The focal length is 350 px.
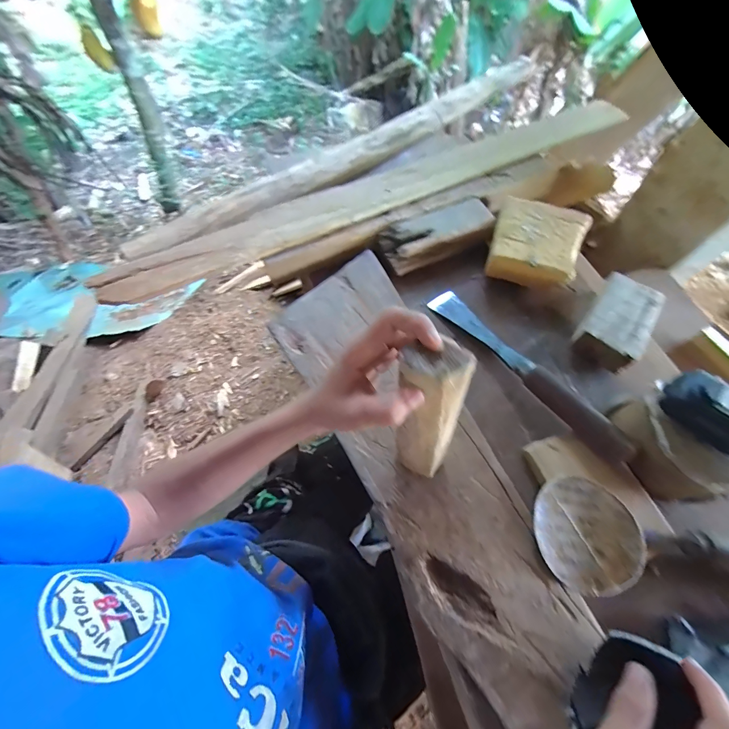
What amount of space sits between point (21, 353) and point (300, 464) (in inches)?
60.83

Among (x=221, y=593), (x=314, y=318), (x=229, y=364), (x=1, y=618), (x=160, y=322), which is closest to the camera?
(x=1, y=618)

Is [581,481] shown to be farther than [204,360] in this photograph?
No

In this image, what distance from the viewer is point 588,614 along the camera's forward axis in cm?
28.0

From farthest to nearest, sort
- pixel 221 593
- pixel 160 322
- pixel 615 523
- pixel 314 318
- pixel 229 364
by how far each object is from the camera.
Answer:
pixel 160 322, pixel 229 364, pixel 314 318, pixel 615 523, pixel 221 593

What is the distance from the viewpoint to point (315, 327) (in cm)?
41.6

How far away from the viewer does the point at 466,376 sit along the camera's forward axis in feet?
0.718

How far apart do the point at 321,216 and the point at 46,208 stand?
7.884 feet

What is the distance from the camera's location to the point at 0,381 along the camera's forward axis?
1.354 m

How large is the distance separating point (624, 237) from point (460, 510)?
0.661m

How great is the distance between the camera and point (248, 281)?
2.064 m

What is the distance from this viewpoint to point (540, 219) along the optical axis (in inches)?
18.41

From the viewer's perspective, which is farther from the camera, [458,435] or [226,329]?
[226,329]

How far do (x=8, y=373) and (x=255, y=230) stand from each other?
1.576 meters

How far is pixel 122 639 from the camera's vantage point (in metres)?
0.179

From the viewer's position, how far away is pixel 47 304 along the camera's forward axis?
1840mm

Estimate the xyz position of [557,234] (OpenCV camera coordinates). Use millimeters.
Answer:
(254, -170, 455)

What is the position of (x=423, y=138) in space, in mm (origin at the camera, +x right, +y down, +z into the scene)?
(105, -404, 620)

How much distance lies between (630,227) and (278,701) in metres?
0.850

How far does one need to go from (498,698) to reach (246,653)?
0.627 ft

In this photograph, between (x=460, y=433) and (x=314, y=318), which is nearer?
(x=460, y=433)

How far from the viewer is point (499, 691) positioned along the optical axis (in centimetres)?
26.2

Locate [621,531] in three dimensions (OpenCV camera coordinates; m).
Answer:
(0.225, 0.146, 0.304)
